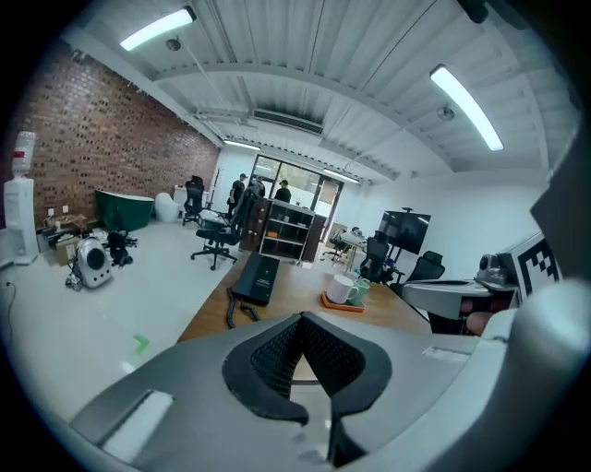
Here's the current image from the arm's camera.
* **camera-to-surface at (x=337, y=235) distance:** 3.49 meters
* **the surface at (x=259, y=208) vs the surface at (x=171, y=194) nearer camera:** The surface at (x=259, y=208)
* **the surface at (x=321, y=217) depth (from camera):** 2.25 meters
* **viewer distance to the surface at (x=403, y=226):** 2.17 meters
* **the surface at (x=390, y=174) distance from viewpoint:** 3.02 meters
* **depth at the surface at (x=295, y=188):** 4.64 meters
